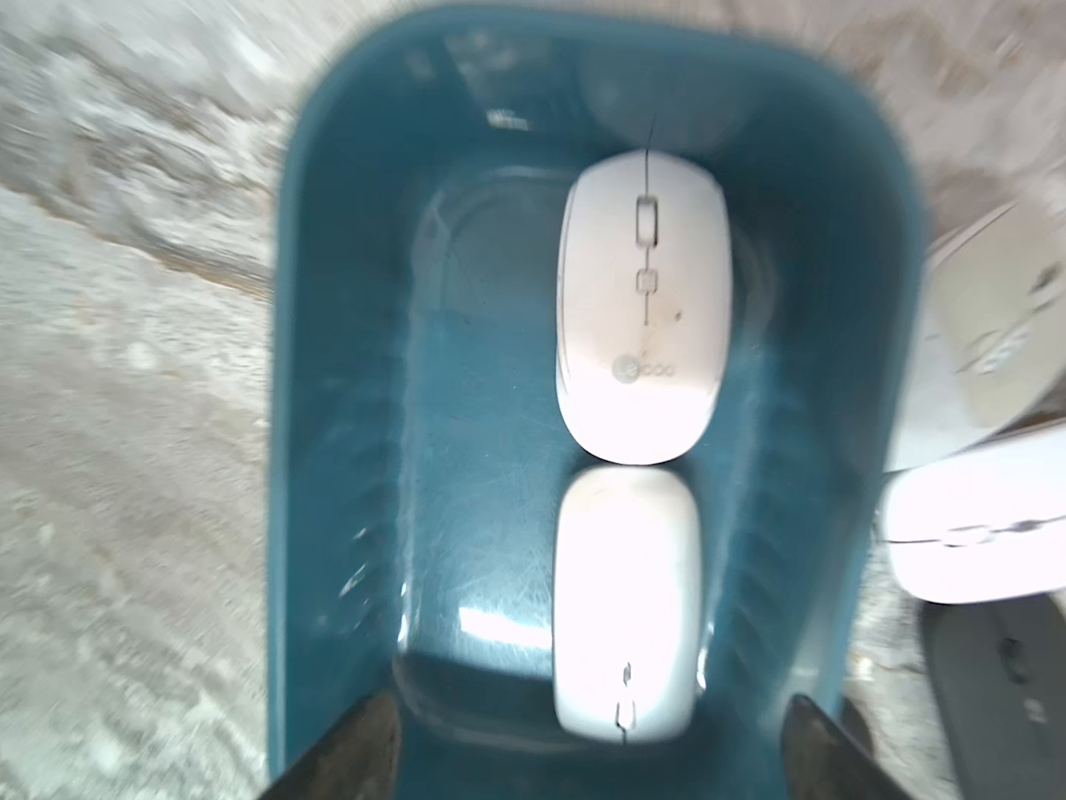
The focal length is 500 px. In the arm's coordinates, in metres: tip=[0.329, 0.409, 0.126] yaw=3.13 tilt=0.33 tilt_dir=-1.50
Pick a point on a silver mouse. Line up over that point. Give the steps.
Silver mouse: at (625, 599)
Spot straight below the gripper: (600, 552)
Offset right in the image ≈ 0.009 m
Offset up in the image ≈ -0.018 m
Image right, in the arm's axes = (cos(yaw), sin(yaw)) = (cos(3.13), sin(3.13)) = (-1.000, 0.012)
Image up, in the arm's axes = (-sin(yaw), cos(yaw)) = (-0.012, -1.000)
Move = offset right × image right + offset up × image up = 0.009 × (-1.000, 0.012) + (-0.018) × (-0.012, -1.000) = (-0.009, 0.018) m
Goal = tip + move = (0.329, 0.409) + (-0.009, 0.018) = (0.320, 0.427) m
Length of the move = √((-0.009)² + 0.018²) = 0.02012 m
Already lined up (within 0.02 m)? 0.02012 ≥ 0.02, so no
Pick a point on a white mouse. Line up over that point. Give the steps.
White mouse: at (646, 308)
Spot straight below the gripper: (600, 552)
Offset right in the image ≈ 0.014 m
Offset up in the image ≈ 0.080 m
Image right, in the arm's axes = (cos(yaw), sin(yaw)) = (cos(3.13), sin(3.13)) = (-1.000, 0.012)
Image up, in the arm's axes = (-sin(yaw), cos(yaw)) = (-0.012, -1.000)
Move = offset right × image right + offset up × image up = 0.014 × (-1.000, 0.012) + 0.080 × (-0.012, -1.000) = (-0.015, -0.080) m
Goal = tip + move = (0.329, 0.409) + (-0.015, -0.080) = (0.314, 0.329) m
Length of the move = √((-0.015)² + (-0.080)²) = 0.081 m
Already lined up (within 0.02 m)? 0.081 ≥ 0.02, so no
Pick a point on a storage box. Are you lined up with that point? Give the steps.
Storage box: at (321, 384)
Spot straight below the gripper: (600, 552)
Offset right in the image ≈ -0.083 m
Offset up in the image ≈ 0.057 m
Image right, in the arm's axes = (cos(yaw), sin(yaw)) = (cos(3.13), sin(3.13)) = (-1.000, 0.012)
Image up, in the arm's axes = (-sin(yaw), cos(yaw)) = (-0.012, -1.000)
Move = offset right × image right + offset up × image up = -0.083 × (-1.000, 0.012) + 0.057 × (-0.012, -1.000) = (0.082, -0.058) m
Goal = tip + move = (0.329, 0.409) + (0.082, -0.058) = (0.411, 0.351) m
Length of the move = √(0.082² + (-0.058)²) = 0.100 m
Lined up (within 0.02 m)? 0.100 ≥ 0.02, so no
